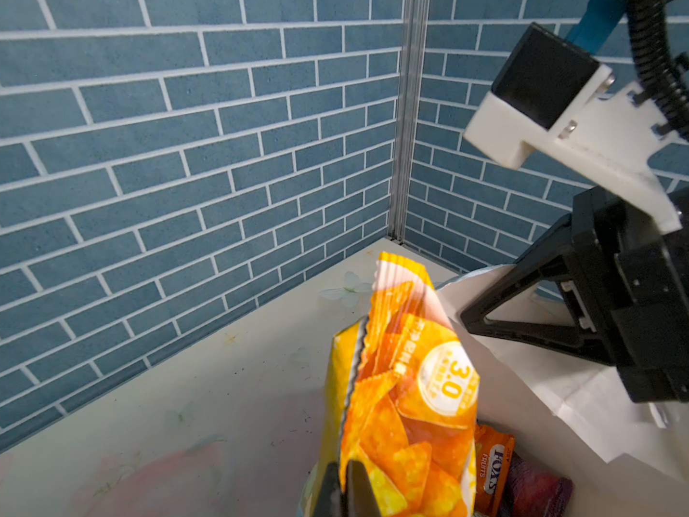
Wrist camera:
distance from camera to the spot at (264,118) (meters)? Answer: Estimated at 0.524 m.
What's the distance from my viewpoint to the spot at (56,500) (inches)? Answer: The depth is 14.2 in.
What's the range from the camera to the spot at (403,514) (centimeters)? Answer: Close to 8.9 cm.
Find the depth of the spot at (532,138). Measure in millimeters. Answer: The camera is 142 mm from the spot at (532,138).
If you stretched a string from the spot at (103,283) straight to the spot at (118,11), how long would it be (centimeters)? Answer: Just about 30.4 cm.
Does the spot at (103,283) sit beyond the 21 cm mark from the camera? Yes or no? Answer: yes
